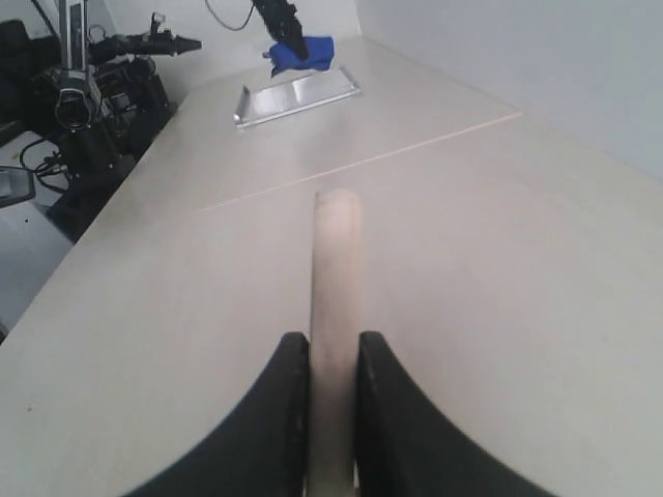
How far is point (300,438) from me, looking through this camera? 9.2 cm
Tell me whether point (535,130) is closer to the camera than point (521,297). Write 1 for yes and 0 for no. 0
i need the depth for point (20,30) 266.2 cm
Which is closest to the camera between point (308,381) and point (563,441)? point (308,381)
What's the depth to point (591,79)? 57.8 cm
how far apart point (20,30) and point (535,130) 286.0 cm
